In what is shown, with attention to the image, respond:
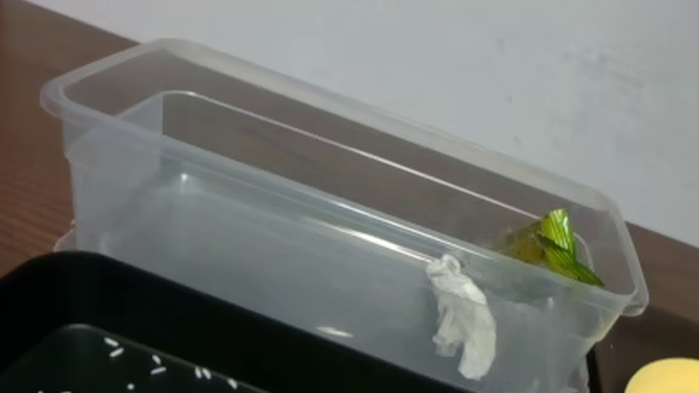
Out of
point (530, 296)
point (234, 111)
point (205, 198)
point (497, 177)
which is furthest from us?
point (234, 111)

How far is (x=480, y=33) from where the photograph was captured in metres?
0.54

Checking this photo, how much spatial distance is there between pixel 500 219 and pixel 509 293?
0.12 metres

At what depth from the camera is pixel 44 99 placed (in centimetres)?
28.4

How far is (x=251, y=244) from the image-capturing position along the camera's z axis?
29.6 centimetres

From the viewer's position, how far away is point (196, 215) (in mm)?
295

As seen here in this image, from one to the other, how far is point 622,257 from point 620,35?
0.975 ft

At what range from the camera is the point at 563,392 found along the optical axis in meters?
0.33

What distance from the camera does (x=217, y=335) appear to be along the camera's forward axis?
0.28 m

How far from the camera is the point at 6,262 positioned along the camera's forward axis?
332mm

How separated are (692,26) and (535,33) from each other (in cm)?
14.3

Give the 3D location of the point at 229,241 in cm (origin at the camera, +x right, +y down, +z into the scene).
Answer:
(-6.0, 2.4, 29.8)

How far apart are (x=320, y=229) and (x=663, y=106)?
0.42m

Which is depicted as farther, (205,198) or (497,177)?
(497,177)

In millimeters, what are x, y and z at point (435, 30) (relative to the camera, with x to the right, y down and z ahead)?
(85, -161, 553)

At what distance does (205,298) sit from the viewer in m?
0.28

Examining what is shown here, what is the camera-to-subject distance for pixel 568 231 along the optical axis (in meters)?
0.26

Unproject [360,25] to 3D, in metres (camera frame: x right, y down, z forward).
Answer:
(0.013, -0.168, 0.572)

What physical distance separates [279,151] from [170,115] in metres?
0.07

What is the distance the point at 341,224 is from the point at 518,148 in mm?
361

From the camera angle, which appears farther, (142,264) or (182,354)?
(142,264)

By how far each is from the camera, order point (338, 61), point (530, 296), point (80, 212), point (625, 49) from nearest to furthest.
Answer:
point (530, 296), point (80, 212), point (625, 49), point (338, 61)

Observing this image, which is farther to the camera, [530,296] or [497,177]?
[497,177]
